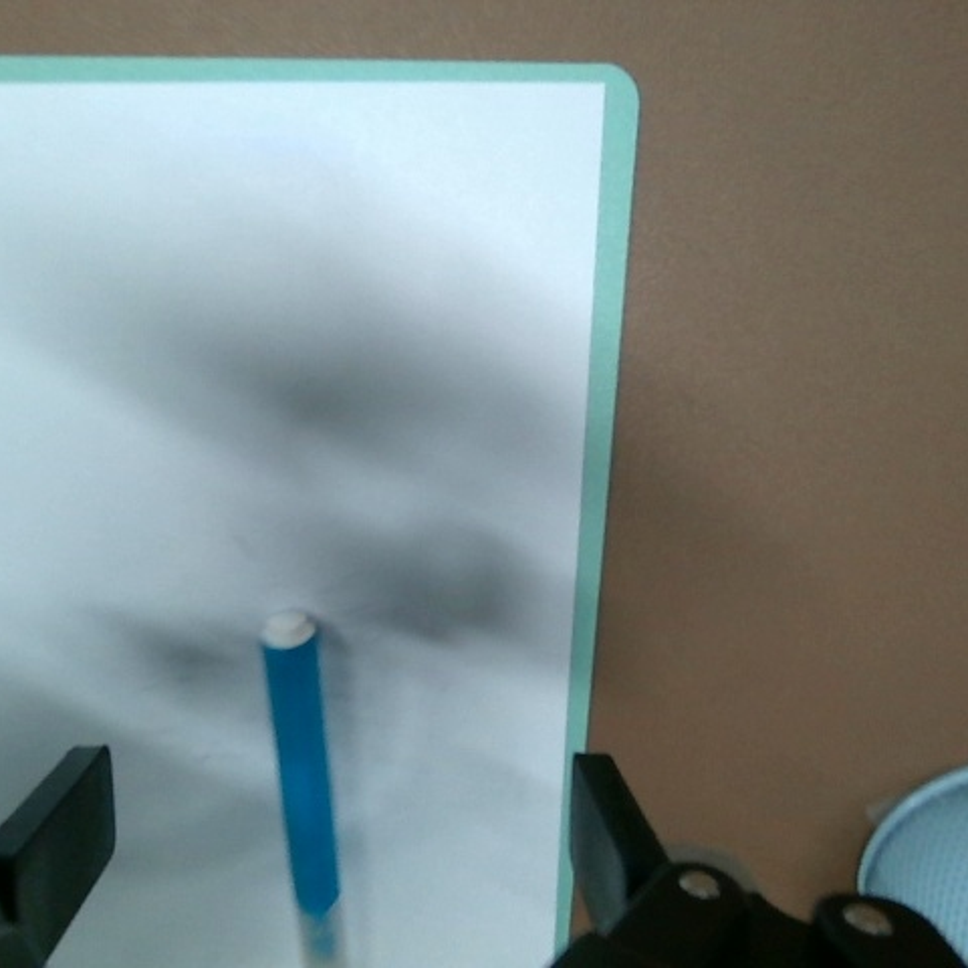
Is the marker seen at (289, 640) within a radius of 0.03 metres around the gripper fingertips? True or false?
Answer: False.
